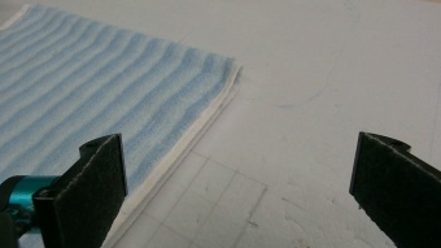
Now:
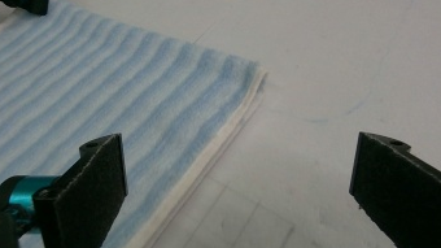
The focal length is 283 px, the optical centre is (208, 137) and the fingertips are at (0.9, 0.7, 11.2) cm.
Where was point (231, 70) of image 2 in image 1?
[212, 65]
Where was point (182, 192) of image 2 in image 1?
[171, 162]
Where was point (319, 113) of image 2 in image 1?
[286, 100]
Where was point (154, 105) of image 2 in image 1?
[144, 93]
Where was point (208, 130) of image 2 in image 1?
[193, 112]
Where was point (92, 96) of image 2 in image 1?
[85, 86]
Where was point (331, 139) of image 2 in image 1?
[296, 120]
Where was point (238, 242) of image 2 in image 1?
[220, 201]
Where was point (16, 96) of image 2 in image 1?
[7, 87]
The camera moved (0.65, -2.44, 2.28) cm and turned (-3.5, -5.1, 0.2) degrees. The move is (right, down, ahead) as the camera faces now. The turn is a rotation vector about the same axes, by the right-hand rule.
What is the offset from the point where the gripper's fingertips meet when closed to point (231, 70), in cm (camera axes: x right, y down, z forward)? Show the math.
Match in image 1: (212, 65)
Lens distortion: small
Without the rotation = (212, 65) rotated by (3.5, 5.1, -0.2) degrees = (237, 46)
Disparity in y = 46 − 70 = -24 px
Pixels from centre = 46 − 137 = -91 px
Depth = (focal length × move down − pixels from centre × move ahead) ÷ disparity = (283 × (-2.44) − (-91) × 2.28) ÷ (-24) = (-690.52 − (-207.48)) ÷ (-24) = -483.04 ÷ (-24) = 20.1 cm
Right of the camera = (x − centre x) × depth ÷ focal length = (231 − 208) × 20.1 ÷ 283 = 1.6 cm
Down from the camera = (y − centre y) × depth ÷ focal length = (70 − 137) × 20.1 ÷ 283 = -4.8 cm
Offset = (right, down, depth) − fingertips = (1.6, -4.8, 20.1) − (0.9, 0.7, 11.2) = (0.7, -5.5, 8.9) cm
Would closing now pinch that exact spot? no
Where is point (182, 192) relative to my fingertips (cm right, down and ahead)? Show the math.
Match in image 1: (171, 162)
Lens distortion: small
Without the rotation = (171, 162) rotated by (3.5, 5.1, -0.2) degrees = (197, 145)
Disparity in y = 145 − 192 = -47 px
Pixels from centre = 145 − 137 = 8 px
Depth = (focal length × move down − pixels from centre × move ahead) ÷ disparity = (283 × (-2.44) − 8 × 2.28) ÷ (-47) = (-690.52 − 18.24) ÷ (-47) = -708.76 ÷ (-47) = 15.1 cm
Right of the camera = (x − centre x) × depth ÷ focal length = (182 − 208) × 15.1 ÷ 283 = -1.4 cm
Down from the camera = (y − centre y) × depth ÷ focal length = (192 − 137) × 15.1 ÷ 283 = 2.9 cm
Offset = (right, down, depth) − fingertips = (-1.4, 2.9, 15.1) − (0.9, 0.7, 11.2) = (-2.3, 2.2, 3.9) cm
Would closing now pinch that exact spot? no
